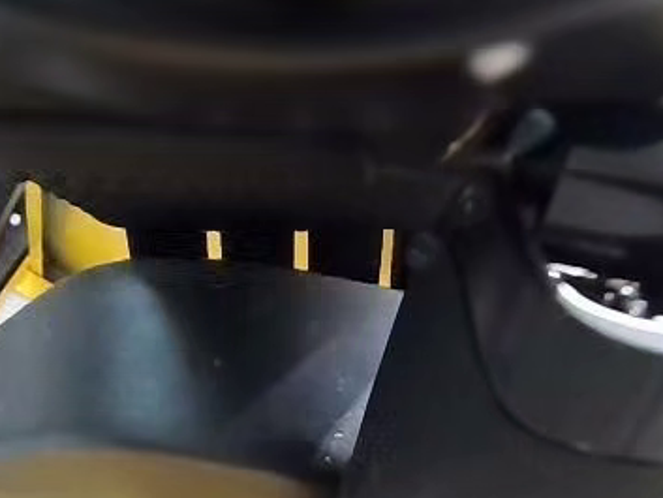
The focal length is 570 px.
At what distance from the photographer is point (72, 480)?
9.2 cm

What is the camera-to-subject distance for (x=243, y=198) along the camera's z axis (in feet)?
0.23

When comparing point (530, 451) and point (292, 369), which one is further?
point (292, 369)

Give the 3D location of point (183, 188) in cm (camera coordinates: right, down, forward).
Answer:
(-1.8, -0.7, 6.9)

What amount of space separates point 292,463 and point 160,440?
0.02 m

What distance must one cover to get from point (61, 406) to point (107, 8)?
6.7 centimetres

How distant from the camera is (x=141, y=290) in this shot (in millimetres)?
97

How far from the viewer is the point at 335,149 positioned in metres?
0.06

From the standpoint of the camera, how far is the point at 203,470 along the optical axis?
0.08 meters

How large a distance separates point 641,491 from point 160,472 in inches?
2.64

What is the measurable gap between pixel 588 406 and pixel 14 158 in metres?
0.07

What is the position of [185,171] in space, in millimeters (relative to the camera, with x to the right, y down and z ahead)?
(-16, -8, 64)

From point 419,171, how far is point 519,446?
0.108 ft

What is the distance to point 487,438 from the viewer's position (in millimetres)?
65

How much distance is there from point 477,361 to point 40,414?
2.96 inches

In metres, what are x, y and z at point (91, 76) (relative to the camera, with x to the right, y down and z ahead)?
(-0.023, -0.016, 0.057)

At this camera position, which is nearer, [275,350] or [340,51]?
[340,51]

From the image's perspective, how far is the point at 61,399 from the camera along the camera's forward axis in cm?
9.3

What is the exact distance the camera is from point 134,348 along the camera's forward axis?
9.2cm

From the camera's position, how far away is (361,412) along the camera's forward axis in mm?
85

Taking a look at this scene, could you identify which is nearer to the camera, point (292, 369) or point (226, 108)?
point (226, 108)
